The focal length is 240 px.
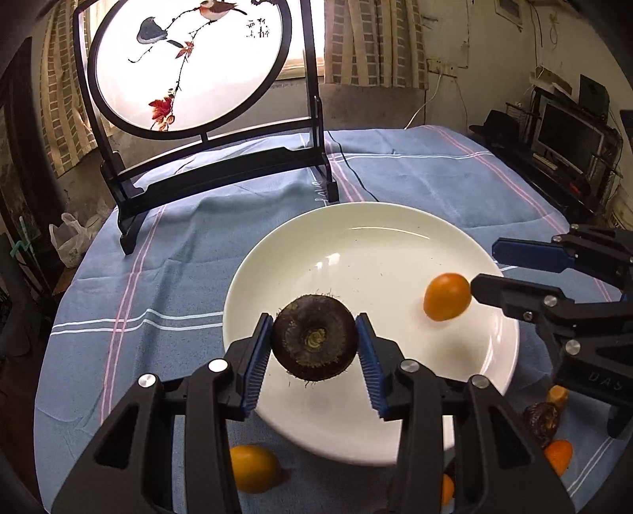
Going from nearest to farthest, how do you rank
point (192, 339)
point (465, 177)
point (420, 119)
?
point (192, 339) → point (465, 177) → point (420, 119)

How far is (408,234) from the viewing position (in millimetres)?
260

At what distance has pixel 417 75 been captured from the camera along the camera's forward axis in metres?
0.668

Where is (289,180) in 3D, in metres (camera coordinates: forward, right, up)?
(0.398, -0.040, 0.136)

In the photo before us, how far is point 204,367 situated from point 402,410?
69mm

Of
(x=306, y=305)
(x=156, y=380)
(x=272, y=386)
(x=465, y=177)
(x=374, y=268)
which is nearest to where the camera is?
(x=156, y=380)

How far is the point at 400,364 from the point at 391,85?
3.264 ft

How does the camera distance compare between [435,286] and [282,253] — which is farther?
[282,253]

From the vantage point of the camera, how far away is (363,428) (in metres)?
0.136

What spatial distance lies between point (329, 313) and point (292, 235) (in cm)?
15.2

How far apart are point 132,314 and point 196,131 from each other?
10.32 inches

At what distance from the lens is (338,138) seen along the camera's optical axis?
512mm

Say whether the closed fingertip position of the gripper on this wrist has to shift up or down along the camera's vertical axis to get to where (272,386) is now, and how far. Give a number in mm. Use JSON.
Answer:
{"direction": "down", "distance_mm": 57}

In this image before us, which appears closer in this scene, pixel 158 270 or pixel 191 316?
pixel 191 316

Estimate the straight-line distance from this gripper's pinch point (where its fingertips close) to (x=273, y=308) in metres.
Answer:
0.090

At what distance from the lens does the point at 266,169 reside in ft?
1.174

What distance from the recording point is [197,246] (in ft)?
0.961

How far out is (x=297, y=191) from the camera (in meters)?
0.370

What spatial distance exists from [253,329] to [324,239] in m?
0.123

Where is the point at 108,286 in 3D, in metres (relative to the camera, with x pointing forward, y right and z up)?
(0.252, -0.289, -0.036)

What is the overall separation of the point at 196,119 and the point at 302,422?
14.75 inches

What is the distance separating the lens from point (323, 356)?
104mm

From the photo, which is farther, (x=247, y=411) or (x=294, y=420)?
(x=294, y=420)

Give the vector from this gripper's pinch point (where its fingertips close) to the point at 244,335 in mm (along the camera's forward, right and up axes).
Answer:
(50, -54, -24)

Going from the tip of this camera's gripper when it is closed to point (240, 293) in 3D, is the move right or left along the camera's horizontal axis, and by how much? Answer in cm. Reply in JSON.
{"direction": "left", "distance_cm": 6.2}

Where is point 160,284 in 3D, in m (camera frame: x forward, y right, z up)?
(0.238, -0.175, -0.028)

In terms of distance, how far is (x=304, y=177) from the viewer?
40.0cm
